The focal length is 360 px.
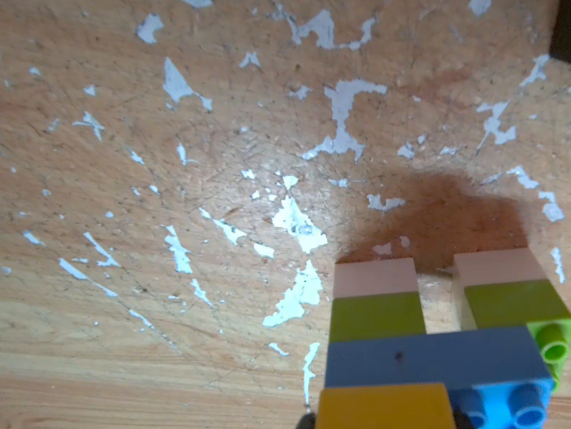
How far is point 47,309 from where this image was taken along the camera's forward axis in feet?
0.590

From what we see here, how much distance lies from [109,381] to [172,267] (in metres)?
0.078

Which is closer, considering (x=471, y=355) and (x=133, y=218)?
(x=471, y=355)

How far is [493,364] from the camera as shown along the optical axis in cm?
9.0

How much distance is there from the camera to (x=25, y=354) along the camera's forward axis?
19.5 cm

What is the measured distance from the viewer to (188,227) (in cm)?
14.9

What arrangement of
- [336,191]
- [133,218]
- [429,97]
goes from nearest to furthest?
[429,97]
[336,191]
[133,218]

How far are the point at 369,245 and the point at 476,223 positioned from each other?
0.140 ft

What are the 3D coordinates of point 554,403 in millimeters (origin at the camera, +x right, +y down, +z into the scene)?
(145, 98, 165)

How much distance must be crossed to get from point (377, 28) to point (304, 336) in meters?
0.122

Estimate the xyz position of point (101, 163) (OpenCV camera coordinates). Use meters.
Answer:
(-0.058, -0.016, 0.143)

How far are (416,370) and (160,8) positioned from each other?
0.119 metres

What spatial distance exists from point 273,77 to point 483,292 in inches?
3.80

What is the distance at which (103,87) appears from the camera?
0.130 meters

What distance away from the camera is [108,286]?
0.169m

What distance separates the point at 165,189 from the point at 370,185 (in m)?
0.072

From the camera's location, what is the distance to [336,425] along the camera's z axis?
7.8 centimetres

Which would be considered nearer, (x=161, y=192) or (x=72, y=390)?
(x=161, y=192)

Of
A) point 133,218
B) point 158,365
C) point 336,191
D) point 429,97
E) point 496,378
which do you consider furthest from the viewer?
point 158,365

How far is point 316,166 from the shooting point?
0.421ft

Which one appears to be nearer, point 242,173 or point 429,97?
point 429,97

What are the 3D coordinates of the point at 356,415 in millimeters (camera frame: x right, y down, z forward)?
(16, 42, 79)

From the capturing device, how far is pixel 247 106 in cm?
12.4
